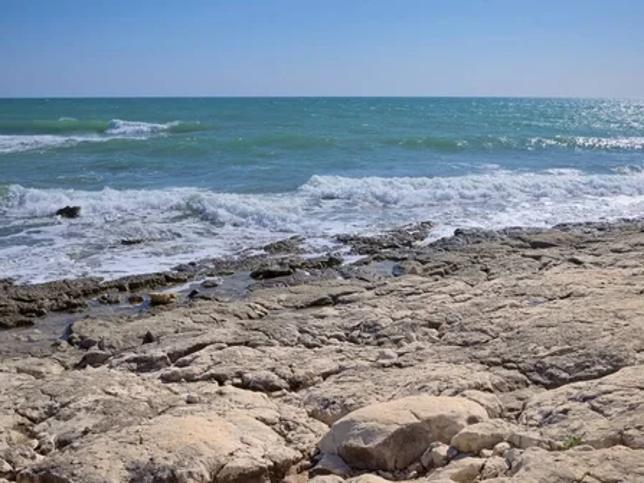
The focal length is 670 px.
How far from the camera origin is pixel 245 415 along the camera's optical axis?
18.2ft

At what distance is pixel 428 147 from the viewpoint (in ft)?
110

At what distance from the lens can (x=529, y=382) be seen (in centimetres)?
598

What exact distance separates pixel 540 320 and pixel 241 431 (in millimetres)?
3588

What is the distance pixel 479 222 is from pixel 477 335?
9408mm

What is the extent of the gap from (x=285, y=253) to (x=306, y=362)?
639cm

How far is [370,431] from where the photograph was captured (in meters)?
4.83

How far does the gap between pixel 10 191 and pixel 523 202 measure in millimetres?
14794

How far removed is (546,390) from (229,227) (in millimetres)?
10983

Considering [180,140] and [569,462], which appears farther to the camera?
[180,140]

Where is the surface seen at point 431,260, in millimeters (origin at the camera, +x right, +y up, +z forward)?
(1936, -331, 11846)

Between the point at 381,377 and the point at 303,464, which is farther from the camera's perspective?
the point at 381,377

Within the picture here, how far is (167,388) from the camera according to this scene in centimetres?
638

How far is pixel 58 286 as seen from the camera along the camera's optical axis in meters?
10.7

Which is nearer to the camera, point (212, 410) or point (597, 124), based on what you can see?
point (212, 410)

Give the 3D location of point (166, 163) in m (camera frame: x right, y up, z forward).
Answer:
(-6.24, 3.12, 26.87)

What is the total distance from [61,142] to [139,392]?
32.8m

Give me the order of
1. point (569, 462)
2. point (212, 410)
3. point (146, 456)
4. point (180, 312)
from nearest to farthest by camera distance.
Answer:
point (569, 462) < point (146, 456) < point (212, 410) < point (180, 312)

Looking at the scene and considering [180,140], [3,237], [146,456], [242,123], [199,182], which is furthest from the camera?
[242,123]

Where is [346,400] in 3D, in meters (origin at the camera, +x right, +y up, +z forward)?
(0.22, -1.39, 5.88)

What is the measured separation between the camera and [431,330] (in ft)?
24.9

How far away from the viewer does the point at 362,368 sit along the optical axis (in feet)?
21.8

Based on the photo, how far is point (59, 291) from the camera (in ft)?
34.3
